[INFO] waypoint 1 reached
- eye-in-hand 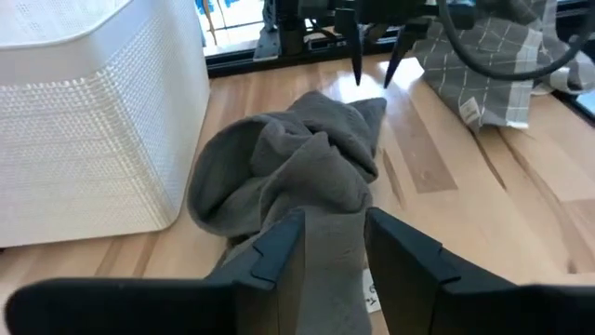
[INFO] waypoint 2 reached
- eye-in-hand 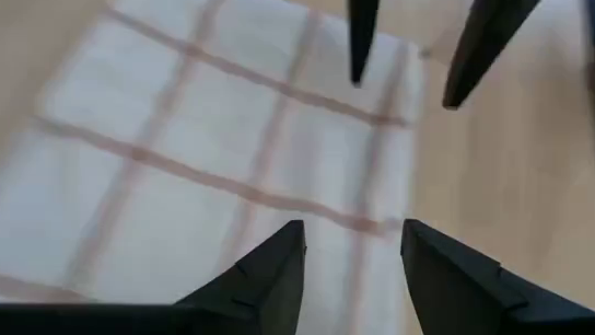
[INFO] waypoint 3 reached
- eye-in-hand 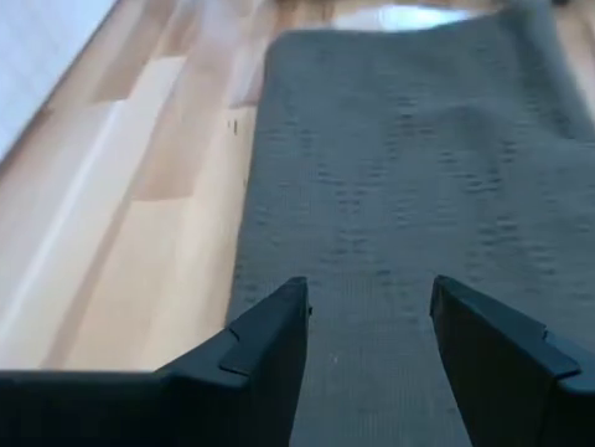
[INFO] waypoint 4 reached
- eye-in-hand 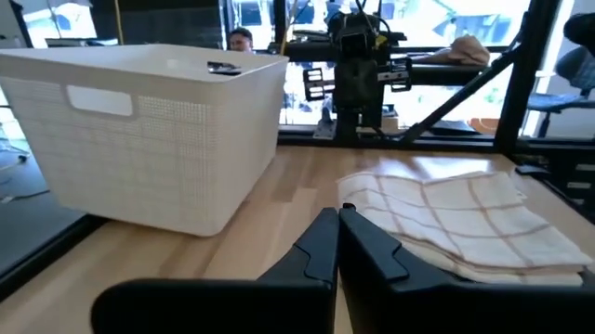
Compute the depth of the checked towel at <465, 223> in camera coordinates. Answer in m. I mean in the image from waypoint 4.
0.371
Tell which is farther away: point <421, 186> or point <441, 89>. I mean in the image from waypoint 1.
point <441, 89>
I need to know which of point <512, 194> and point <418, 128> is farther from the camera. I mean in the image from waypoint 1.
point <418, 128>
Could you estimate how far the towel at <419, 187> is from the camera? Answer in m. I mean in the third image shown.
0.230
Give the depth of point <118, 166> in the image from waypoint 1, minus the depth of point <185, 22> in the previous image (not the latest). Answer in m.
-0.139
